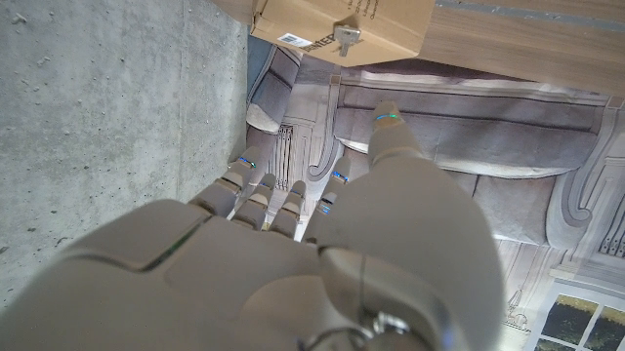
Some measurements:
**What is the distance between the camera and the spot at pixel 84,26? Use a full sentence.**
The z-distance from the camera to the spot at pixel 84,26 is 28.3 cm.

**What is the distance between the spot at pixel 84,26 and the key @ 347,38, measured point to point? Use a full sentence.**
As the crow flies, the spot at pixel 84,26 to the key @ 347,38 is 34.7 cm.

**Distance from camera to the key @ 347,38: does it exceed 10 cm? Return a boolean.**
True

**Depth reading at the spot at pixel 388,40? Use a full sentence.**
Seen from the camera, the spot at pixel 388,40 lies at a depth of 20.1 cm.

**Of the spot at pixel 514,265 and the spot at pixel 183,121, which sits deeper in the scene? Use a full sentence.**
Between the spot at pixel 514,265 and the spot at pixel 183,121, the more distant from the lens is the spot at pixel 514,265.

